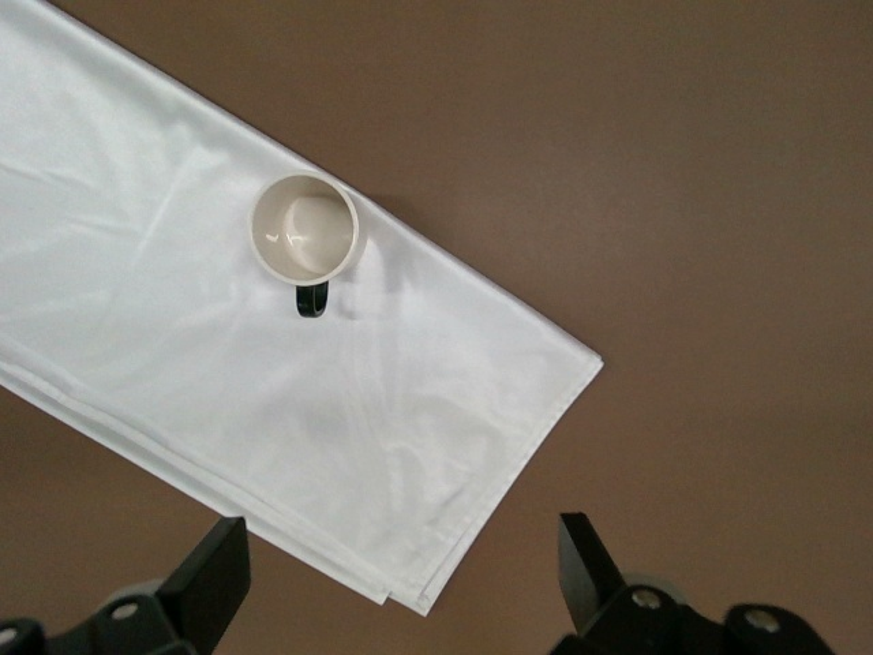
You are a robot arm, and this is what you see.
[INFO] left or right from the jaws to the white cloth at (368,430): left
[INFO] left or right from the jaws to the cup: left
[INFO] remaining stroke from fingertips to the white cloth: 37 cm
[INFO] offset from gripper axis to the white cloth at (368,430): 6 cm to the left; 9 cm down
